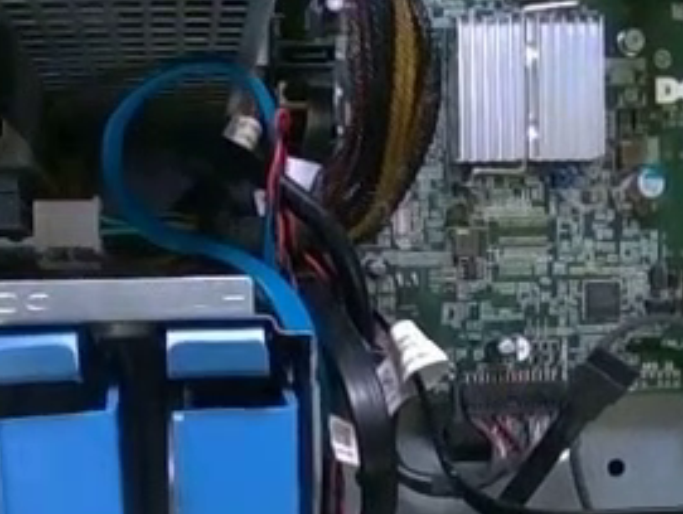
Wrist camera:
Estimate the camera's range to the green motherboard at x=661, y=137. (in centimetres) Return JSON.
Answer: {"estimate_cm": 32.1}
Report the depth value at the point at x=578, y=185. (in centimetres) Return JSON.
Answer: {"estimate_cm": 31.6}
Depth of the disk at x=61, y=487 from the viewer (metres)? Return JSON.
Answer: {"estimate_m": 0.154}
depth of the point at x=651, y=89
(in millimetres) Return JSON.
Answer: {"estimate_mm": 322}
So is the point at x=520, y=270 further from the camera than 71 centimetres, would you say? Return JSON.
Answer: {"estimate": false}
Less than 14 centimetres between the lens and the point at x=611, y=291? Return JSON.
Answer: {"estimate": false}
